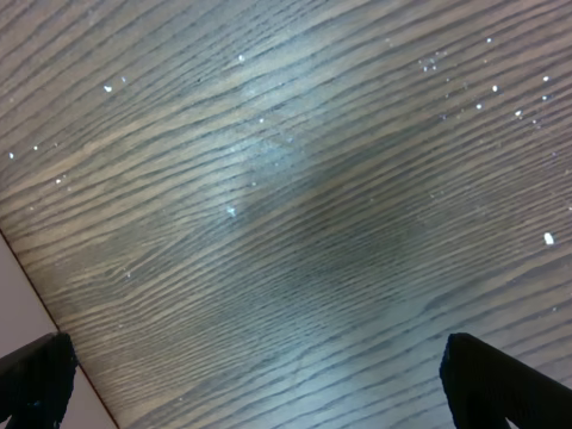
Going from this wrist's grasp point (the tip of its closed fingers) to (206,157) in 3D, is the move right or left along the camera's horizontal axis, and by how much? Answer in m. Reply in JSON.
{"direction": "left", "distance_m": 0.037}

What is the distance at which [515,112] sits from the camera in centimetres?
20.4

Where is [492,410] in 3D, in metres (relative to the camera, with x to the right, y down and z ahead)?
(0.041, 0.039, 0.080)

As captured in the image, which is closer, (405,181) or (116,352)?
(405,181)

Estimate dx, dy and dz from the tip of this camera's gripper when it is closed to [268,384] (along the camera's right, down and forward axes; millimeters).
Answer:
(-3, 72, 147)

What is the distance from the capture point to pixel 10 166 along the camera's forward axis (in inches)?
8.77

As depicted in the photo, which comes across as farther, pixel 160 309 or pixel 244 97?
pixel 160 309

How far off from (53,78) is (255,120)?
4.76 inches

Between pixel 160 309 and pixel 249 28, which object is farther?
pixel 160 309

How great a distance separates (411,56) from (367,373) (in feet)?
0.590

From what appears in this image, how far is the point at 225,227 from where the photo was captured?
223mm

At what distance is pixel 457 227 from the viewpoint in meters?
0.217

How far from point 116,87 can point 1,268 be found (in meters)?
0.131

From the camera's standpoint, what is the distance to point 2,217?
23.0 centimetres

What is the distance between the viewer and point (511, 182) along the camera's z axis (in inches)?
8.30

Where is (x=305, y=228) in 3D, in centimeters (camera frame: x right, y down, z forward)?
(1.1, 0.8, 22.1)

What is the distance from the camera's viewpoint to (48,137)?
8.59 inches

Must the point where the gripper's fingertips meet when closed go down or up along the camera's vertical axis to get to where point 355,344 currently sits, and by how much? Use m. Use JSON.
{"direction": "down", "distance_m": 0.043}

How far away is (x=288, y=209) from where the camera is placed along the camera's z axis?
21.9 cm

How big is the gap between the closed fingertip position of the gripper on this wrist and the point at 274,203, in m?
0.131

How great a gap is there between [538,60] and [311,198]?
0.129 m

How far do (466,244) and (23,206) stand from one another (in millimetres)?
263

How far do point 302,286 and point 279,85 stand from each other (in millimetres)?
114

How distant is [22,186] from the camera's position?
22.5 centimetres

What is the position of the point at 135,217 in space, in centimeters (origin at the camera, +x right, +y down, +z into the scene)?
(-9.1, 0.2, 22.5)
